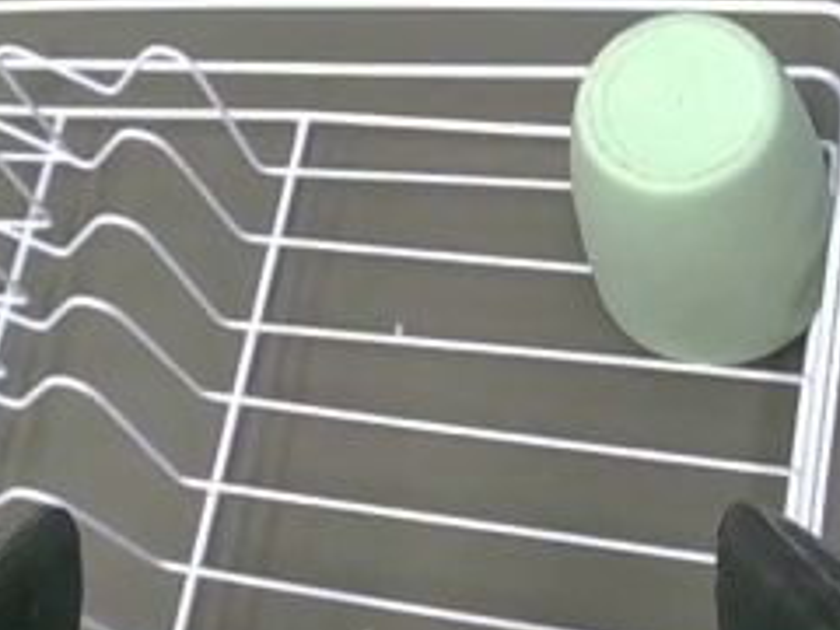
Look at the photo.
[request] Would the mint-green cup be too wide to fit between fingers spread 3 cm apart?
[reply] yes
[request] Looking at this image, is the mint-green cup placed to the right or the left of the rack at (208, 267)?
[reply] right
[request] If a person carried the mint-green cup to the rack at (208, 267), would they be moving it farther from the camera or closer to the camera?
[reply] farther
